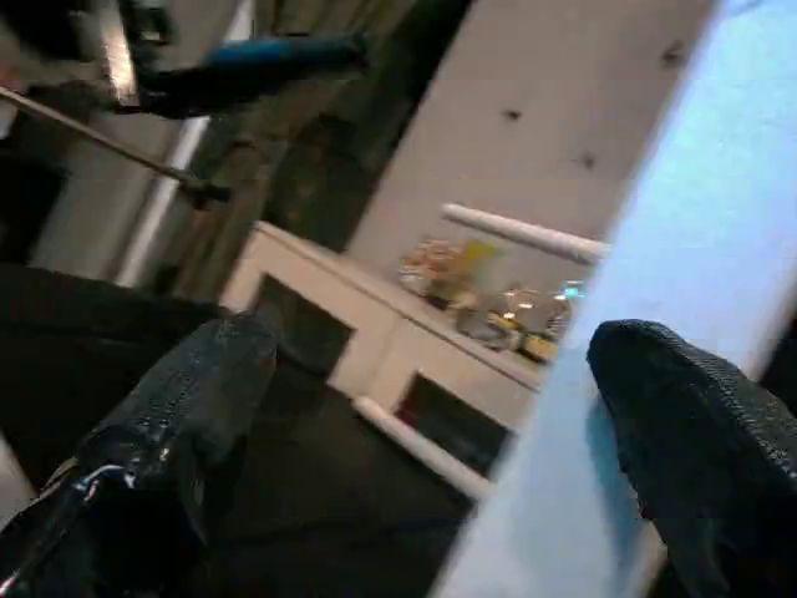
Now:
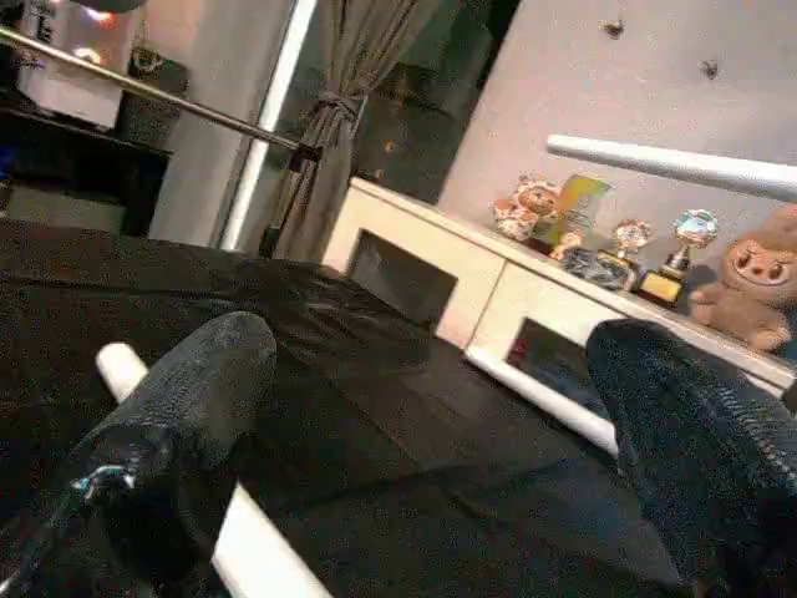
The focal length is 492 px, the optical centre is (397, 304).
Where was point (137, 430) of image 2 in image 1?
on the gripper
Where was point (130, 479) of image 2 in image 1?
on the gripper
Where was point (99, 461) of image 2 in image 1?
on the gripper
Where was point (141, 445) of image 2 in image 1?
on the gripper
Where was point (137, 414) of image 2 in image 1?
on the gripper
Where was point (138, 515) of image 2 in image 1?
on the gripper
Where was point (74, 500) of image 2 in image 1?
on the gripper
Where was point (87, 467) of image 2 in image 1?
on the gripper
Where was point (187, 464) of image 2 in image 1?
on the gripper
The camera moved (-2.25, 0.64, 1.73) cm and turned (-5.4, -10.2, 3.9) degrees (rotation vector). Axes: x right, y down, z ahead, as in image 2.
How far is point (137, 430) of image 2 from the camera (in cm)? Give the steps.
Same point in image 1: it moves with the camera, so can't triangulate
Depth by eye ≈ 5.9 cm
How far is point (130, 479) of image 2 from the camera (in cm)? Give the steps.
Same point in image 1: it moves with the camera, so can't triangulate
Depth by eye ≈ 5.4 cm
